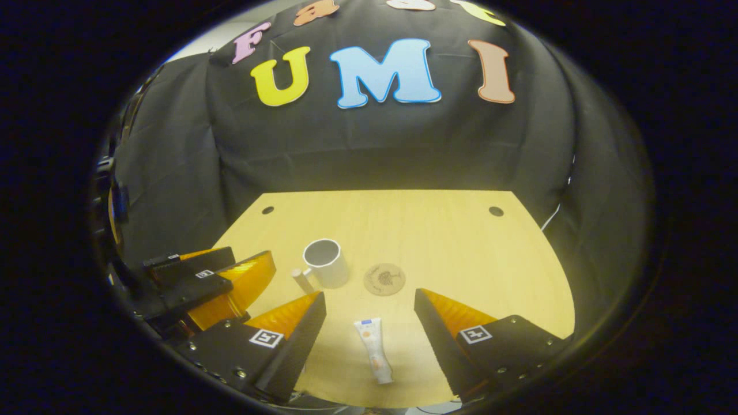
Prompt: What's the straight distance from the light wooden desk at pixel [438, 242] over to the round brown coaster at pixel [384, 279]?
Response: 17.5 centimetres

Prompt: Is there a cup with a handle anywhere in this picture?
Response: Yes, a mug with a handle is standing on the table.

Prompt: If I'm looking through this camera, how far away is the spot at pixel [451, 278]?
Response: 33.4 centimetres

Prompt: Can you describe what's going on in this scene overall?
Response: A fisheye camera looks over a light wooden table with a mug, a round coaster and a white squeeze tube on it. Black gripper parts with orange fingers reach in from the bottom and left. Behind the table, a dark curtain is decorated with big colorful letters, including a row that spells UMI.

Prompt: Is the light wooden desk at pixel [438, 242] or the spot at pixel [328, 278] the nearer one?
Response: the spot at pixel [328, 278]

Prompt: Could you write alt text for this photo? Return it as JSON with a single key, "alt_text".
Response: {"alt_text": "Fisheye view of a light wooden table holding a white mug, a round coaster and a white tube, with black and orange grippers in front and colorful letters on a dark curtain behind."}

